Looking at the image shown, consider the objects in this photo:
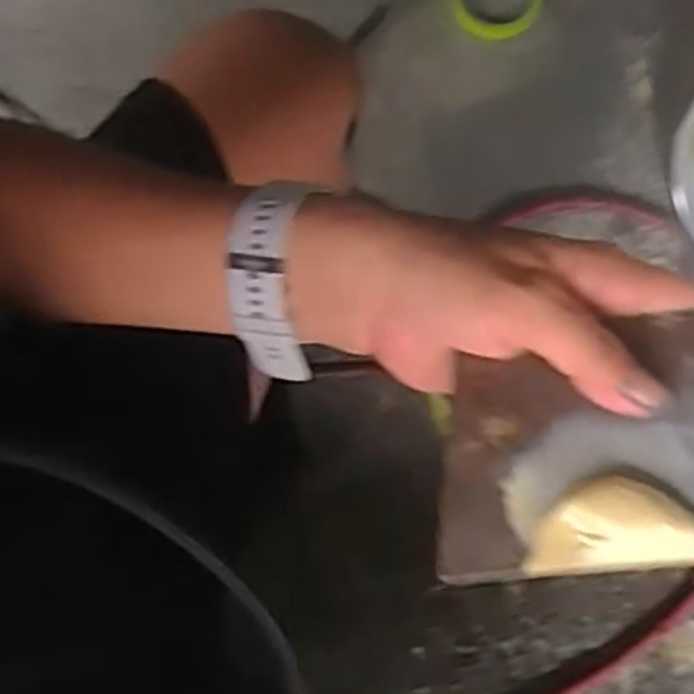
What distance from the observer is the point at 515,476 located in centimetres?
32.0

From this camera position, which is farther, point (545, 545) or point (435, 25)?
point (435, 25)

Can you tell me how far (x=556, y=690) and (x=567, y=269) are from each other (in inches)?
22.59

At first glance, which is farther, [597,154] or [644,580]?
[597,154]

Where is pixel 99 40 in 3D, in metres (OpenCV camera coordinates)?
(-0.259, -0.326, 0.953)

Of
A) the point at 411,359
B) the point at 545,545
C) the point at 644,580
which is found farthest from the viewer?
the point at 644,580

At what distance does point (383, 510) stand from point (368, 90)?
0.434 meters

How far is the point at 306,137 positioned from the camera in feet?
1.913

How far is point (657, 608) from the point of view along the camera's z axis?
2.564 feet

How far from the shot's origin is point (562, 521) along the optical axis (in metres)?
0.309

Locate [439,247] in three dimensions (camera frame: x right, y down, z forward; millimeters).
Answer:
(34, -36, 318)

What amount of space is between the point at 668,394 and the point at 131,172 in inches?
9.02

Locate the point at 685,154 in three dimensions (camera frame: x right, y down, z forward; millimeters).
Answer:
(131, -74, 327)

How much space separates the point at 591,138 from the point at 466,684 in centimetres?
53.3

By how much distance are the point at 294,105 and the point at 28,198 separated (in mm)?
249

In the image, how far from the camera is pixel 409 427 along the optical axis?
0.815 m

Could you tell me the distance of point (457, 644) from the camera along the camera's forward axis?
79.9 cm

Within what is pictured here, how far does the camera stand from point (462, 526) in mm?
318

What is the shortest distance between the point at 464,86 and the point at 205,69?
41.7 centimetres

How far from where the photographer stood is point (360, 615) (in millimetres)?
818

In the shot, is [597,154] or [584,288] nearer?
[584,288]

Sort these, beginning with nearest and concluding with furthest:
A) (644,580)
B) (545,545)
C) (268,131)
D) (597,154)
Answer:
(545,545), (268,131), (644,580), (597,154)

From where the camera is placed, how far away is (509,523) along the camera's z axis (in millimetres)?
316
